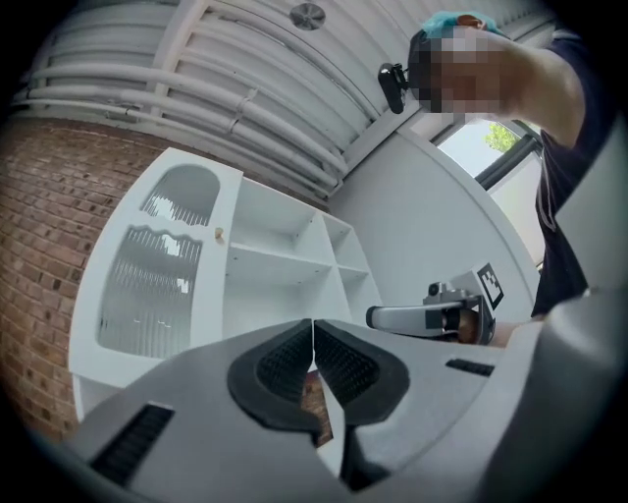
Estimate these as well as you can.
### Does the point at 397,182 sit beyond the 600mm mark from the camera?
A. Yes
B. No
A

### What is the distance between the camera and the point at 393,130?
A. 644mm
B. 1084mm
B

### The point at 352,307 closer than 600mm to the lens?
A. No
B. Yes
A

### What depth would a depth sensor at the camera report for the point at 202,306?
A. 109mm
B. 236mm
B

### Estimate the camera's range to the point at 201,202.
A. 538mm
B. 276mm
A

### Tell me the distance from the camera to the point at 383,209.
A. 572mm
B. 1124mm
B

